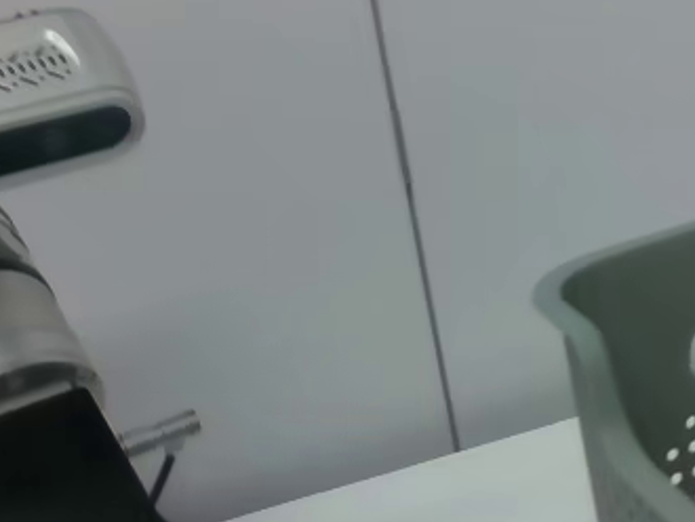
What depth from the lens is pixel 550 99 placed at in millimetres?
754

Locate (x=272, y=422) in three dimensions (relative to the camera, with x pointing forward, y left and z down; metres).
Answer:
(0.771, 0.045, 0.098)

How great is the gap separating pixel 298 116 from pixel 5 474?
0.372 meters

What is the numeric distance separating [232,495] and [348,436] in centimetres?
7.9

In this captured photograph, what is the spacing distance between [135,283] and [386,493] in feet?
0.616

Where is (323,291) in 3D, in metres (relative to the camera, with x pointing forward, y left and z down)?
(0.756, 0.014, 0.018)

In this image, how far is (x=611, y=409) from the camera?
38.2 cm

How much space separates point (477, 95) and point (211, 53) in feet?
0.508

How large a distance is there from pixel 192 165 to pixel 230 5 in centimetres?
9.0

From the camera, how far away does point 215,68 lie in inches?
27.92

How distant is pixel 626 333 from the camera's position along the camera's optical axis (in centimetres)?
46.5

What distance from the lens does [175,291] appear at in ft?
2.423

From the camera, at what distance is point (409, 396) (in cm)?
78.6

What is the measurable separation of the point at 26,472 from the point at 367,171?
15.16 inches

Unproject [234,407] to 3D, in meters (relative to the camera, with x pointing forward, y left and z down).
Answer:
(0.765, 0.067, 0.088)

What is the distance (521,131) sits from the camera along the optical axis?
75.6 centimetres

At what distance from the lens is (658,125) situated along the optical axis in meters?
0.773

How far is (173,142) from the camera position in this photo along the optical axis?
71.6 cm
